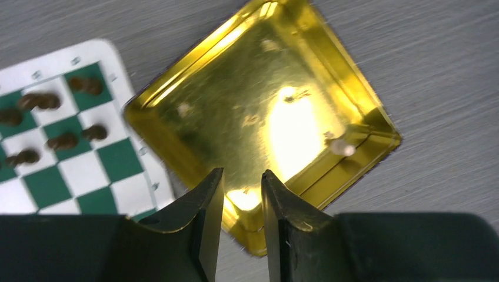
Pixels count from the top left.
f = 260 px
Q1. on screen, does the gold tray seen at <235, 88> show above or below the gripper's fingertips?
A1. The gold tray seen at <235, 88> appears above the gripper's fingertips in the camera image.

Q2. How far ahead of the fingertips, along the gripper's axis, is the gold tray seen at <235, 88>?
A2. Around 11.7 cm to go.

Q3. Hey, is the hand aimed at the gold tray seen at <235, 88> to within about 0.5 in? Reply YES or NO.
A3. NO.

